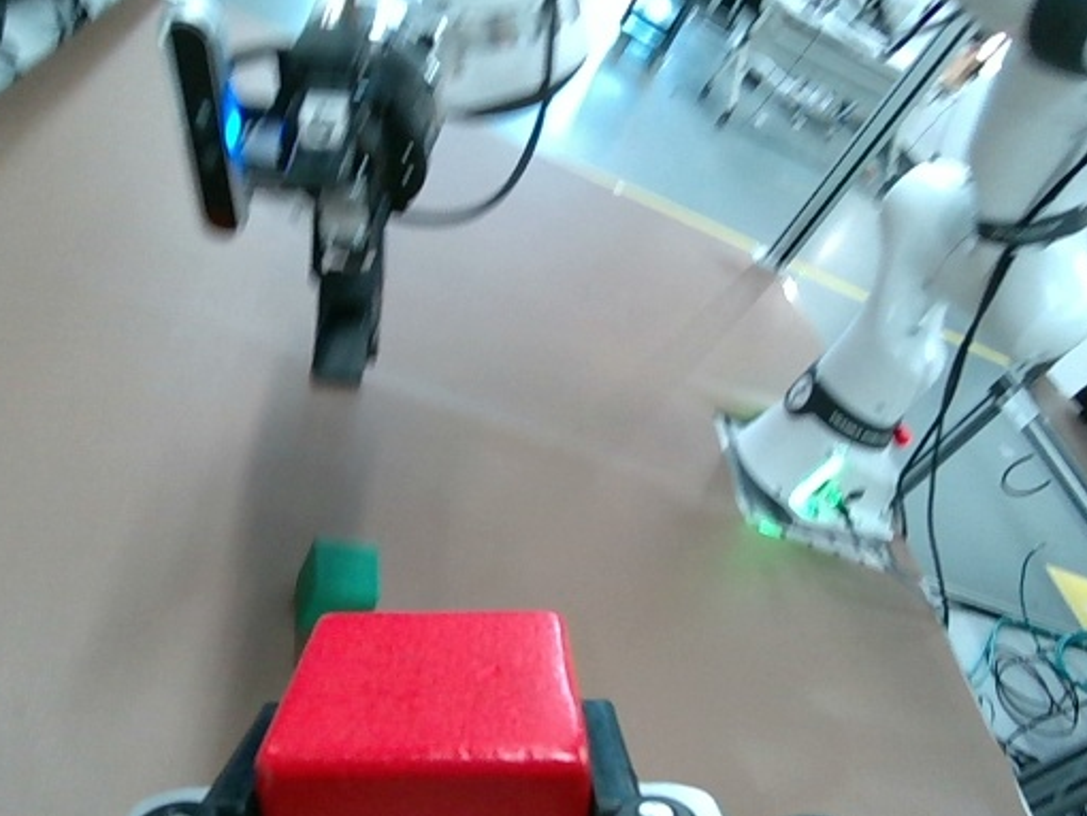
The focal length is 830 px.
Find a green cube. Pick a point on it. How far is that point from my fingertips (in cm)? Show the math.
Where the fingertips would meet: at (438, 743), depth ≈ 16.4 cm
Green cube: at (339, 576), depth ≈ 60.5 cm
Ahead = object depth - fingertip depth = 60.5 - 16.4 = 44.1 cm
Right of the fingertips ≈ -10.0 cm
Down from the fingertips ≈ 4.4 cm
Total distance = √(ahead² + right² + down²) = √(44.1² + (-10.0)² + 4.4²) = 45.4 cm
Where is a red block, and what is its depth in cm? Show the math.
Location: (425, 785)
Edges: (256, 772), (589, 772)
Size in pixels = 589 - 256 = 333 px
True size ≈ 4.8 cm
Distance from the camera = focal length · true size / size in pixels = 830 · 4.8 / 333 = 12.0 cm
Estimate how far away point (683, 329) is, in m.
1.28
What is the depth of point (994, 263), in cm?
78.7
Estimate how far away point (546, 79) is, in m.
0.55
